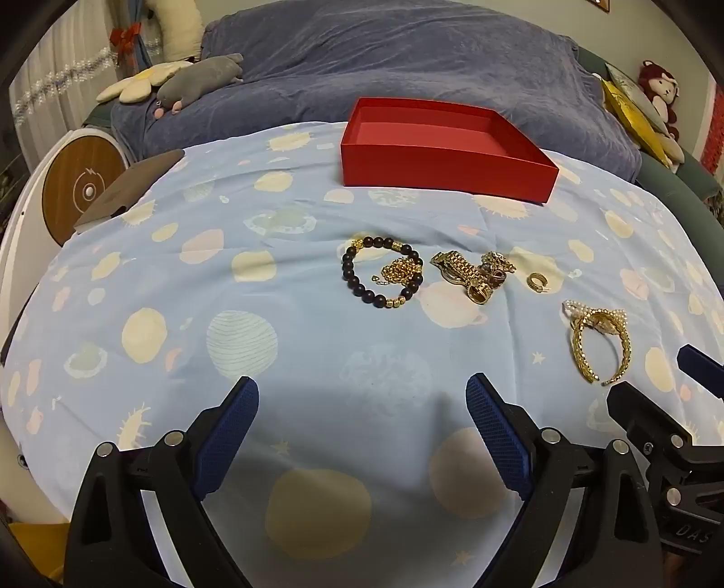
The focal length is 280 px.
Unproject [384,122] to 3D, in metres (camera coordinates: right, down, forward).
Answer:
(0.036, -0.312, 0.409)

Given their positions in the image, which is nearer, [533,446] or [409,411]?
[533,446]

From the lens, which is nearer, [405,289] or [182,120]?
[405,289]

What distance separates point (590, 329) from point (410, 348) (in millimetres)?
151

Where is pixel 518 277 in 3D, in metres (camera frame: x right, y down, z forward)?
(0.124, -0.022, 0.199)

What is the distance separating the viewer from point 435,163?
0.247 m

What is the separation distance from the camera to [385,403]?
0.144 meters

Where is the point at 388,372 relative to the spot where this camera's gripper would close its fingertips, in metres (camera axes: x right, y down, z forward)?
(0.014, 0.004, 0.024)

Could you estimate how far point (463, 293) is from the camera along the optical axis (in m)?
0.189

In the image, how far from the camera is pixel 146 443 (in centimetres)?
11.7

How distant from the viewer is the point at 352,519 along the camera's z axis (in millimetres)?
106

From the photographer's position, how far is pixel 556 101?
0.724 m

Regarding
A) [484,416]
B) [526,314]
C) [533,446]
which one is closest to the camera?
[533,446]

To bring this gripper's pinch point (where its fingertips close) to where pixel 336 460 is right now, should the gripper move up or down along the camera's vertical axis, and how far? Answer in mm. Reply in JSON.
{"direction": "down", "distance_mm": 44}

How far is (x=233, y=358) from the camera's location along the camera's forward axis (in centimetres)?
15.6

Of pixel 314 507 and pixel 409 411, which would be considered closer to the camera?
pixel 314 507

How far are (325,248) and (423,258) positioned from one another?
76 millimetres

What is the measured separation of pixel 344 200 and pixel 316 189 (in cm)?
4.0

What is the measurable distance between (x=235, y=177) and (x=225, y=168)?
0.171 ft

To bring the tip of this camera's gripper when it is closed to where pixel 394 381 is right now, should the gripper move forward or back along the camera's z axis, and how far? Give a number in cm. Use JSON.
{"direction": "forward", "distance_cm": 2.1}

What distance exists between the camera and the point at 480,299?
18.5cm

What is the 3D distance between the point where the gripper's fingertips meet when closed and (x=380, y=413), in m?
0.027

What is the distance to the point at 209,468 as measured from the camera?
0.062 metres

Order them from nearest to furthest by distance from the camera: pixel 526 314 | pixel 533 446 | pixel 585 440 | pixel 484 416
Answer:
1. pixel 533 446
2. pixel 484 416
3. pixel 585 440
4. pixel 526 314

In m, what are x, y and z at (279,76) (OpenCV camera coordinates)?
(-0.360, -0.972, 0.864)

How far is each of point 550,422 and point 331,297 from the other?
0.164 meters

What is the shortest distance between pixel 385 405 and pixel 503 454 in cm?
7.6
